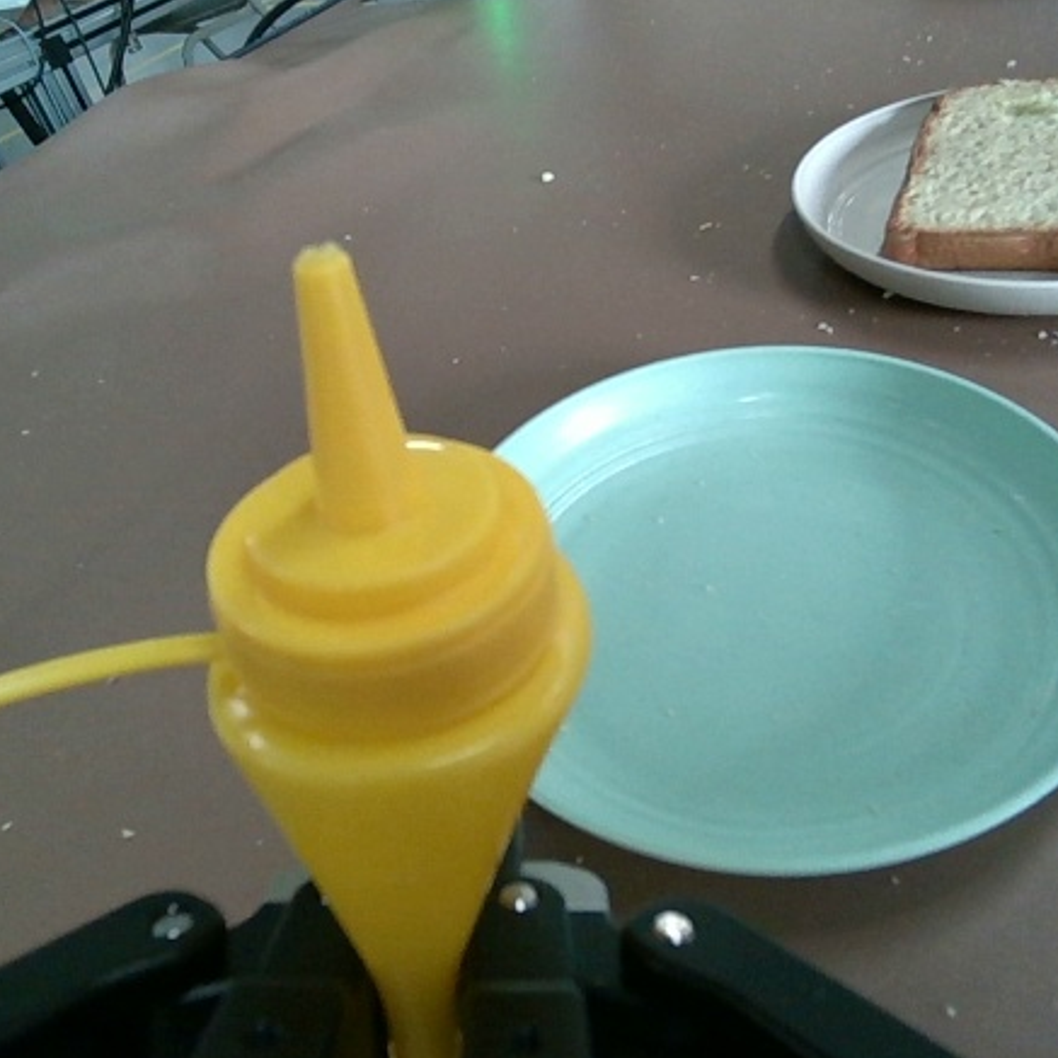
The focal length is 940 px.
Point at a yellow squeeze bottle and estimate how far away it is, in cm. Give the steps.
Position in the image: (403, 611)
Edge pixels: (214, 610), (562, 714)
Apparent span = √((562 − 214)² + (714 − 610)²) = 363 px
Real span ≈ 3.5 cm
Depth = focal length × real span / apparent span = 940 × 3.5 / 363 = 9.1 cm
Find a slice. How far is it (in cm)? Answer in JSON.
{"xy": [1032, 175], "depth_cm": 39.8}
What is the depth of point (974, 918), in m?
0.208
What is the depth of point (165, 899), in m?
0.114
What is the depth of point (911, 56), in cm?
58.6
